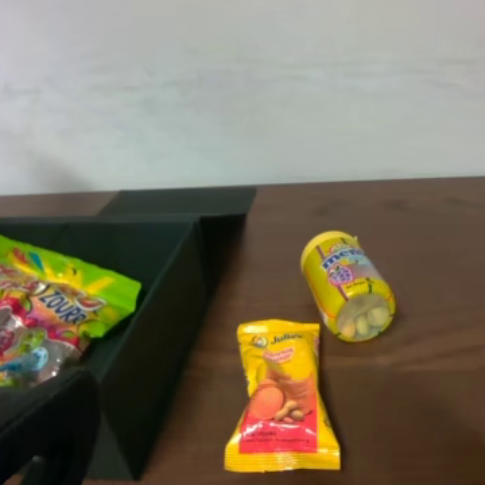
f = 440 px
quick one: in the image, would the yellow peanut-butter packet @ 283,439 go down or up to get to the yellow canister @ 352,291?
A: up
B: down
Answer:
A
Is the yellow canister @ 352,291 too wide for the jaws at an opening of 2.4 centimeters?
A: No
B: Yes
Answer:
B
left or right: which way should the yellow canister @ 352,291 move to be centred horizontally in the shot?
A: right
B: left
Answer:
B
